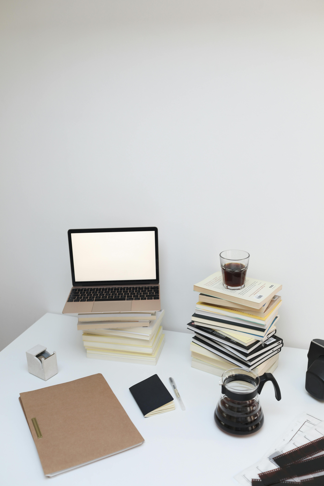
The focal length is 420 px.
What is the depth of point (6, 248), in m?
1.512
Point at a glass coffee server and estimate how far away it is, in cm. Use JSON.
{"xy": [242, 401], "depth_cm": 93.5}
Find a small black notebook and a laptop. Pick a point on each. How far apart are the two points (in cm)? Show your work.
Small black notebook: at (152, 396), depth ≈ 103.8 cm
Laptop: at (113, 270), depth ≈ 129.2 cm
Offset in the image plane ≈ 32.2 cm
Depth offset = 129.2 − 103.8 = 25.4 cm
Total distance = √(offset in the image plane² + depth offset²) = √(32.2² + 25.4²) = 41.0 cm
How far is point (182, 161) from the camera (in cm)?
125.0
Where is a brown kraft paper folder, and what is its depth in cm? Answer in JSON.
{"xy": [78, 424], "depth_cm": 96.2}
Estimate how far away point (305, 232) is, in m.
1.192
